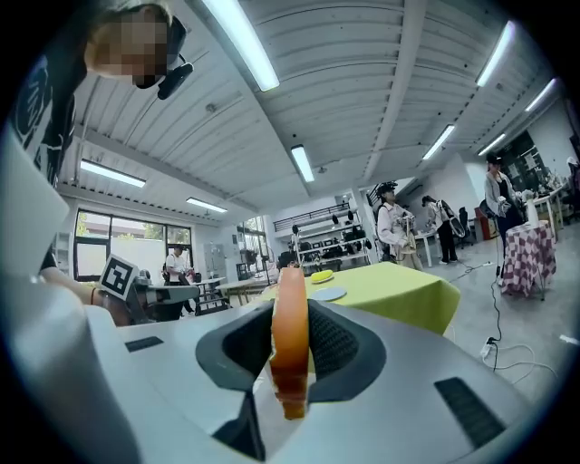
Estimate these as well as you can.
closest to lens, the point at x=188, y=205 or the point at x=391, y=206: the point at x=391, y=206
the point at x=210, y=160 vs the point at x=218, y=129 nearer camera: the point at x=218, y=129
viewer distance to the point at x=170, y=169: 6 feet
the point at x=366, y=286 camera depth: 2 feet
straight-line distance the point at x=170, y=169 to the point at x=366, y=286: 11 feet
